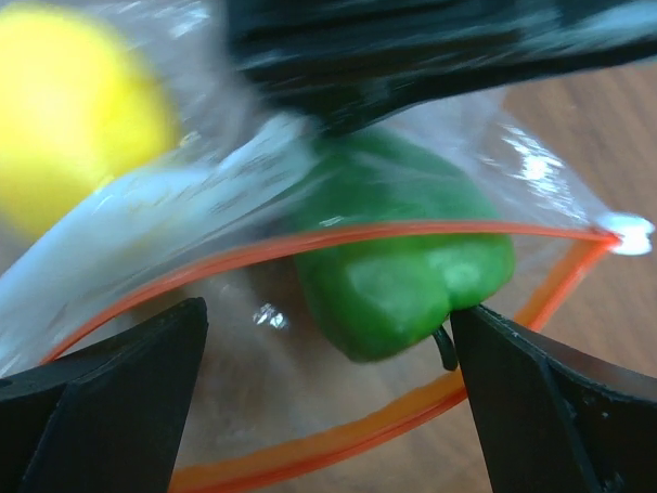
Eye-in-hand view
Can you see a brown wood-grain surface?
Yes, I can.
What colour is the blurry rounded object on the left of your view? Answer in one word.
Yellow
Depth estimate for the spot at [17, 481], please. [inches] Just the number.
2.5
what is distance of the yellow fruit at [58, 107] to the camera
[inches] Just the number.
4.6
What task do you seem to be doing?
I seem to be moving a green pepper into or out of a clear zip bag.
